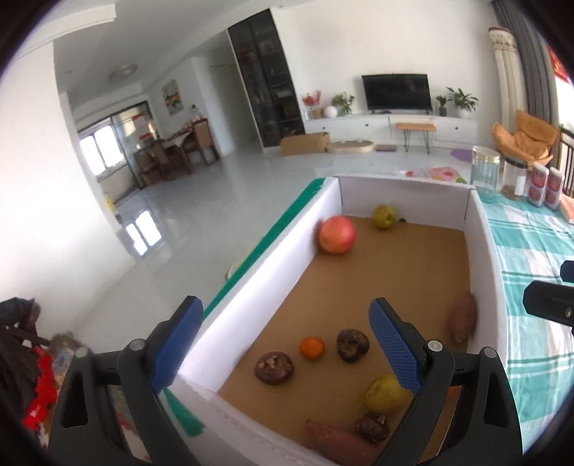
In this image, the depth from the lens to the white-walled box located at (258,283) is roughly 28.7 cm.
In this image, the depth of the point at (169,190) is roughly 336.3 cm.
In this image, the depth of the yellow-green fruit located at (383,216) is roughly 40.5 cm.
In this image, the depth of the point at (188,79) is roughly 324.1 cm.
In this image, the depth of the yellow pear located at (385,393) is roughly 16.5 cm.
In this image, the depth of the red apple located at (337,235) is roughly 36.4 cm.
